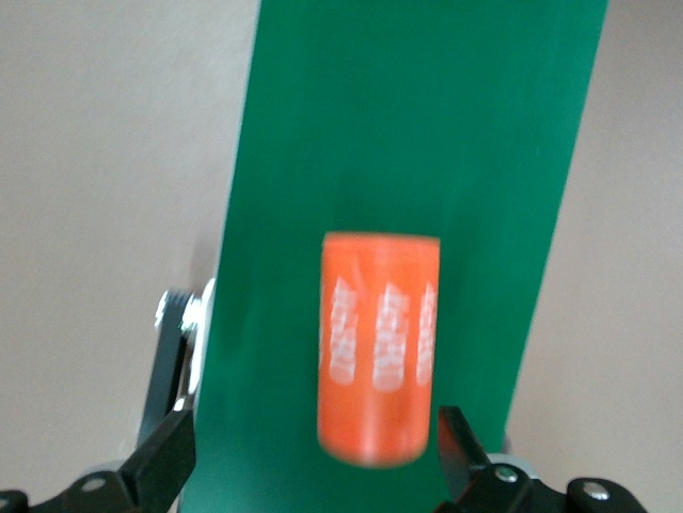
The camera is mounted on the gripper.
I'd like the distance from the camera to pixel (370, 165).
A) 8.2 centimeters
B) 17.7 centimeters
B) 17.7 centimeters
I'd like the distance from the camera to pixel (617, 238).
A) 28.1 centimeters
B) 44.7 centimeters
A) 28.1 centimeters
I'd like the distance from the camera to pixel (577, 446).
A) 29.6 centimeters
B) 14.8 centimeters
A) 29.6 centimeters
